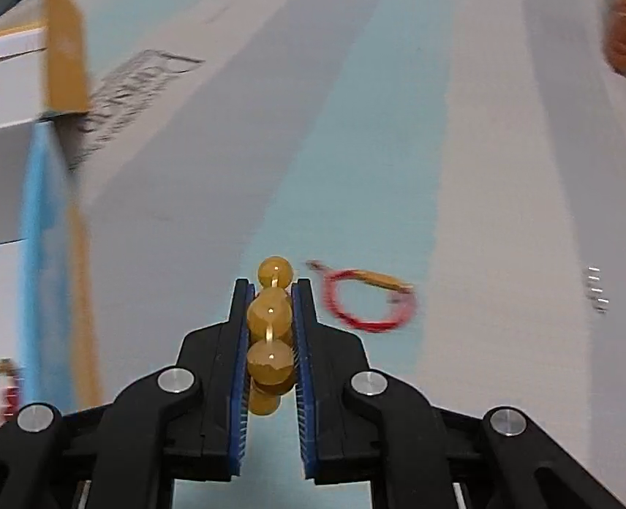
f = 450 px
What distance is there between pixel (x=191, y=224) and pixel (x=329, y=23) in metres? Leave out the unit.
0.460
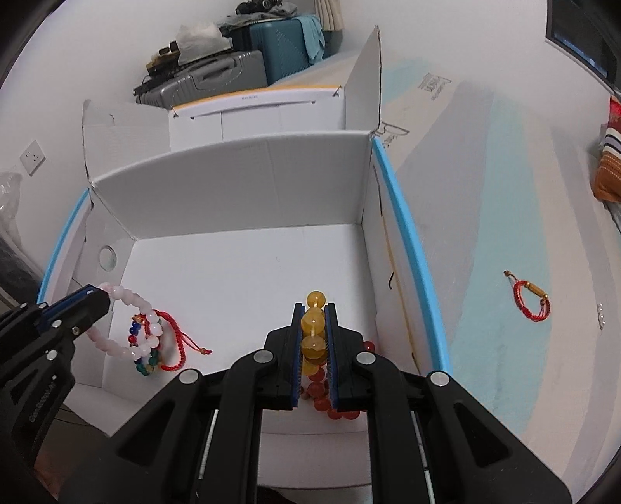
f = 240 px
What distance is there between pixel (x=426, y=226) and pixel (x=424, y=399) in metres? Leave out the unit.
0.253
